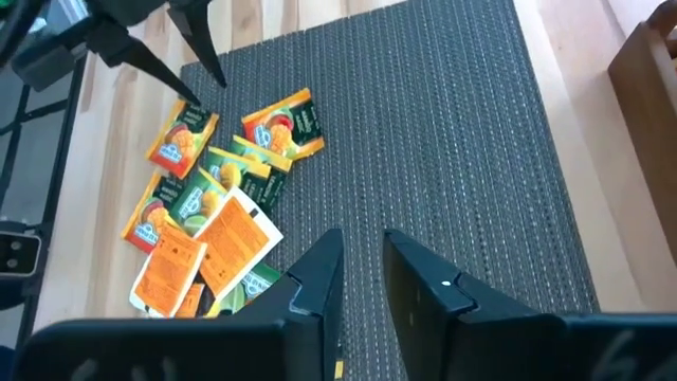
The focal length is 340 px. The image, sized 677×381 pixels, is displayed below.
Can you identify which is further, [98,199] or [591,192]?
[98,199]

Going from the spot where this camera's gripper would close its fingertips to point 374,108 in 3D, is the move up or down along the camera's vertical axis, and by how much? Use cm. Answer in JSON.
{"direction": "up", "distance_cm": 9.1}

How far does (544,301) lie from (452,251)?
0.066m

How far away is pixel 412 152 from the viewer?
289 mm

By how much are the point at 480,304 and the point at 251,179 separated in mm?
277

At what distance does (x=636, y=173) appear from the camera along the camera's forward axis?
0.773 ft

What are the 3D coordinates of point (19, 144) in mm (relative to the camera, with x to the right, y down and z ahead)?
(-1625, -229, 1771)

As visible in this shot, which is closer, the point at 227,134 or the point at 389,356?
the point at 389,356

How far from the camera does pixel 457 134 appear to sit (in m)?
0.282

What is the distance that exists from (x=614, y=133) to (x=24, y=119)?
245.7 cm

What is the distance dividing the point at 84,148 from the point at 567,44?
20.47 inches

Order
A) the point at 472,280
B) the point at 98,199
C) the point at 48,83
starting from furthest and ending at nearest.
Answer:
1. the point at 98,199
2. the point at 48,83
3. the point at 472,280

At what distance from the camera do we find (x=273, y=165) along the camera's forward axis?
1.049 feet

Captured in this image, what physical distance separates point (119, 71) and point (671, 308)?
0.584 m

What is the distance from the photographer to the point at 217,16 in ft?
1.371

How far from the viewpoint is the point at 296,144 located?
32.1 centimetres

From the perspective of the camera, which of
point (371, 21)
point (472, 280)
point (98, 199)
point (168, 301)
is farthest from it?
point (98, 199)

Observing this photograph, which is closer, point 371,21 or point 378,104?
point 378,104

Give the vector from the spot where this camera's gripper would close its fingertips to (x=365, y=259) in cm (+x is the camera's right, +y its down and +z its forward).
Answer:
(1.4, 3.7, 16.5)

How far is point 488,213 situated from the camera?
0.843 feet

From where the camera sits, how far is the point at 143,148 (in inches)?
15.27

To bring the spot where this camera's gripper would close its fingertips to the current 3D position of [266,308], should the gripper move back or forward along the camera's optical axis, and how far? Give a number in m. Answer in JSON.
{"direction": "back", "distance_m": 0.049}

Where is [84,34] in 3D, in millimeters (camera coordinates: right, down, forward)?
(-171, -106, 235)

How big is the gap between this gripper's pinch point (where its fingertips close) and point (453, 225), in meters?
0.172

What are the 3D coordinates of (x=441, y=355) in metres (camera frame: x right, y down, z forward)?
(0.021, 0.032, 0.066)

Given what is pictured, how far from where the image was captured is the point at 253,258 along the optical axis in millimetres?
296

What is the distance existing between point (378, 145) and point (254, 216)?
12.4cm
